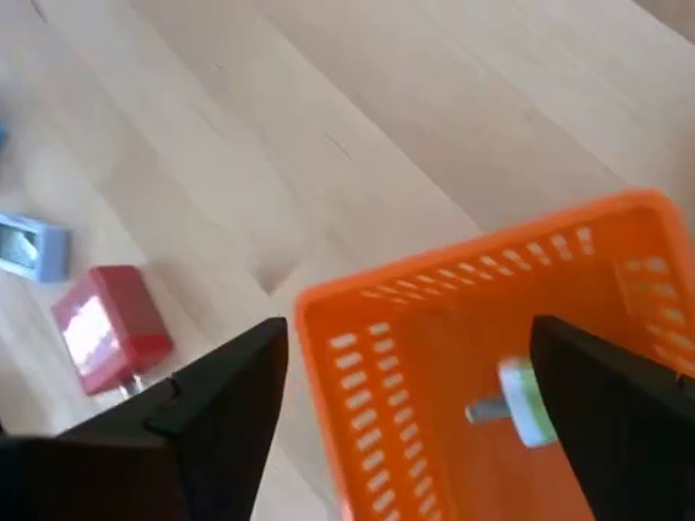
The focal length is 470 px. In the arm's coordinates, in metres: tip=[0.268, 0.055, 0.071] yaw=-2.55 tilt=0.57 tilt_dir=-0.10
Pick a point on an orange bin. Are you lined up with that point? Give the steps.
Orange bin: pixel (488, 326)
Where the gripper would land: (492, 304)
Error right in the image ≈ -0.001 m
Error up in the image ≈ -0.009 m
Image right, in the arm's axes = (cos(yaw), sin(yaw)) = (cos(-2.55), sin(-2.55)) = (-0.830, -0.558)
Image up, in the arm's axes = (-sin(yaw), cos(yaw)) = (0.558, -0.830)
Move = error right · image right + error up · image up = -0.001 · (-0.830, -0.558) + (-0.009) · (0.558, -0.830) = (-0.004, 0.008) m
New position = tip + move = (0.268, 0.055) + (-0.004, 0.008) = (0.264, 0.063) m
Distance to move = √((-0.004)² + 0.008²) = 0.009 m
Lined up (within 0.02 m)? 0.009 < 0.02, so yes
